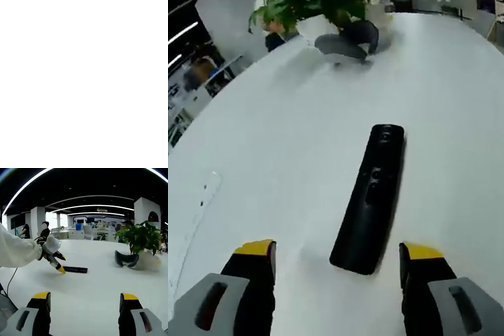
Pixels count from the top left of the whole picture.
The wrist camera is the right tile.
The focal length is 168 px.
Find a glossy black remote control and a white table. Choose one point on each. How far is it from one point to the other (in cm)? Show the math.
Glossy black remote control: pixel (369, 200), depth ≈ 14.5 cm
White table: pixel (474, 154), depth ≈ 14.8 cm
Gap across the image ≈ 13.6 cm
Depth gap = 14.8 − 14.5 = 0.3 cm
Distance = √(gap across the image² + depth gap²) = √(13.6² + 0.3²) = 13.6 cm
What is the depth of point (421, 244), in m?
0.12
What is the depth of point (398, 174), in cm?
16.0
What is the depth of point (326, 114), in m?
0.25
